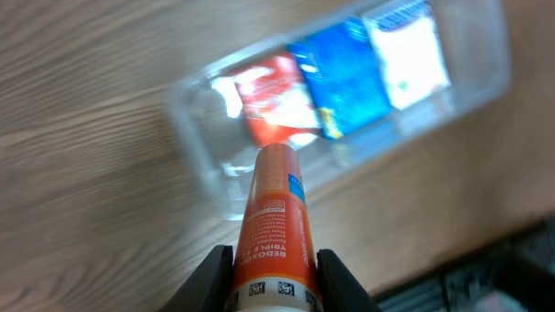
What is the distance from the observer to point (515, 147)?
45.6cm

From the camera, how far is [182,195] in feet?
1.140

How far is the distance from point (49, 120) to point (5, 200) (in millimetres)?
97

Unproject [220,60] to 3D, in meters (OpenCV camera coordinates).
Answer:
(-0.063, -0.106, 0.328)

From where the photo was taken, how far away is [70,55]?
292 millimetres

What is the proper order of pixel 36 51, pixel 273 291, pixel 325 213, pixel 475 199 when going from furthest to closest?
pixel 475 199, pixel 325 213, pixel 36 51, pixel 273 291

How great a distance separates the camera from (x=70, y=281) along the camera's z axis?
0.335m

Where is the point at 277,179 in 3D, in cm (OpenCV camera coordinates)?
(0.0, 1.0, 12.8)

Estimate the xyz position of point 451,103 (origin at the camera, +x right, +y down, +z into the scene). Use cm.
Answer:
(23.9, -7.2, 41.3)

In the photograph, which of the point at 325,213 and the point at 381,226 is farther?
the point at 381,226

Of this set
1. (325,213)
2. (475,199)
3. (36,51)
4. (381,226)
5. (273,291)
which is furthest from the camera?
(475,199)

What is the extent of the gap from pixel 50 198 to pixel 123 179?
2.98 inches

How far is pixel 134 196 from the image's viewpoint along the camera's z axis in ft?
1.096

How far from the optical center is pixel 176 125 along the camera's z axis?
0.331m

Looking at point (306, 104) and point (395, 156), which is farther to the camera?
point (395, 156)

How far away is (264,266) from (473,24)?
459 millimetres

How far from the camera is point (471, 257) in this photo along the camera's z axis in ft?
1.522

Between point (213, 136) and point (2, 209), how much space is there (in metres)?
0.230

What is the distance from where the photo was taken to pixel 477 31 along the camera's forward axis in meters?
0.400

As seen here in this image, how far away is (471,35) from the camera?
15.72 inches

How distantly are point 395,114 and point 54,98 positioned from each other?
368 millimetres

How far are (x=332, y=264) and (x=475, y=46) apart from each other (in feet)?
1.467
